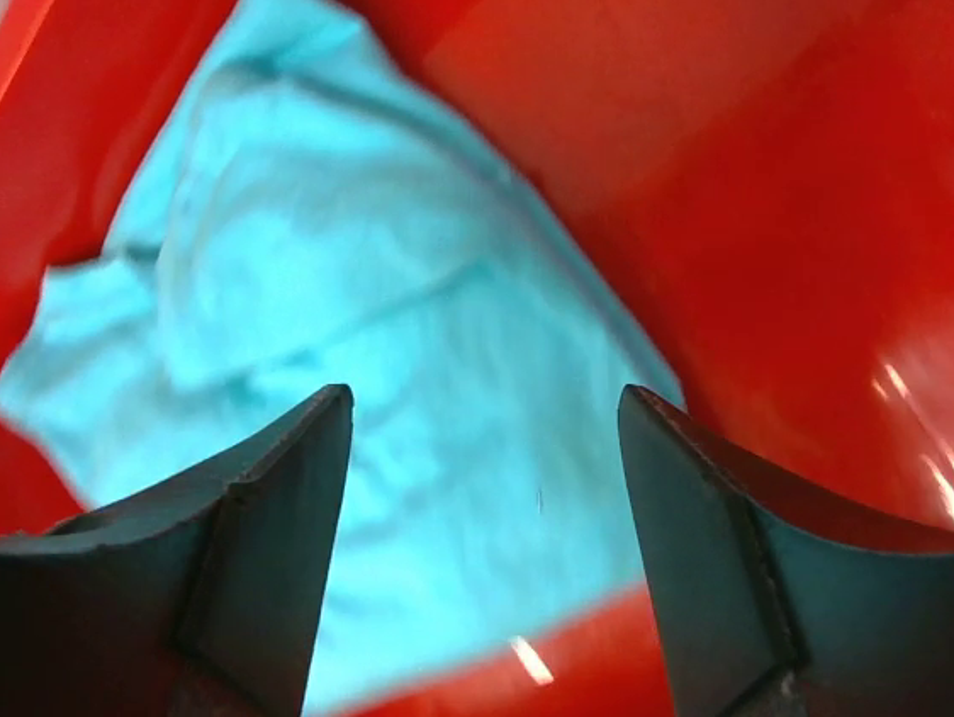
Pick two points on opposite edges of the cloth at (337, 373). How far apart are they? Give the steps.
Real size ≈ 19.4 cm
Edges: (136, 175), (577, 608)
Size in the image = sqrt((577 - 136)^2 + (608 - 175)^2) = 618 px
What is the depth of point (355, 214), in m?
0.18
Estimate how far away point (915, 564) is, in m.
0.05
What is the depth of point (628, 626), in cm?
19.6
